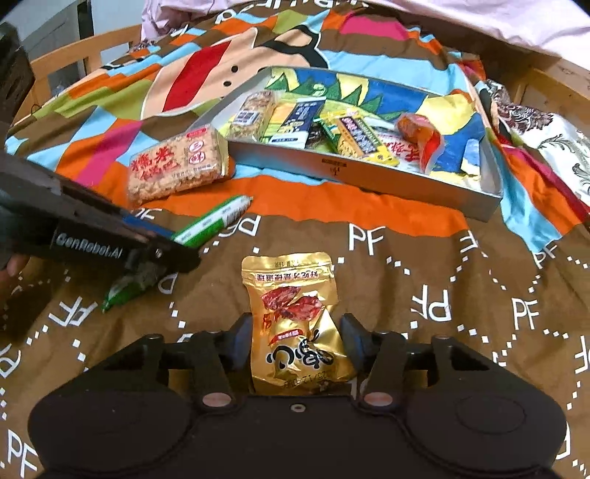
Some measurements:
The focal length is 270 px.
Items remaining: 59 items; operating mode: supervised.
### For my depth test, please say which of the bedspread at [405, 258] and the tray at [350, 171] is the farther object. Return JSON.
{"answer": "tray"}

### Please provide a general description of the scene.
A bed with a wooden frame is covered by a colourful patterned bedspread, on which a shallow tray of assorted packets has been placed. Several other packaged items lie outside the tray. A dark gripper is visible in the foreground, and another dark device extends in from the left.

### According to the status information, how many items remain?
59 items

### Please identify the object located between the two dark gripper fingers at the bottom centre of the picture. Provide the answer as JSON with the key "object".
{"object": "shiny gold packet with red and black printing"}

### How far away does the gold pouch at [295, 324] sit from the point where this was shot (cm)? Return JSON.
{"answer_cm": 13.3}

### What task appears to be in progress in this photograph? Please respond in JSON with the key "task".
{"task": "picking up packaged items from the bed, possibly to sort them into or out of the tray"}

